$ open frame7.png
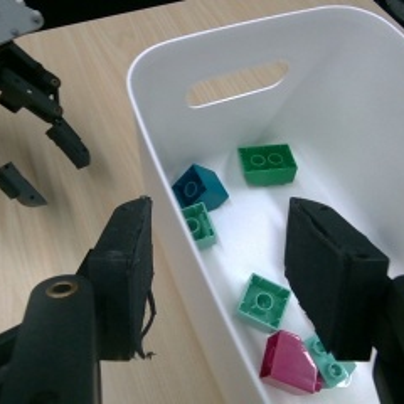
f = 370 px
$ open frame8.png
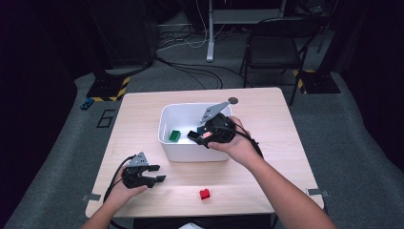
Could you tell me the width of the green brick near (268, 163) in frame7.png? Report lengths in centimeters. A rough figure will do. approx. 5 cm
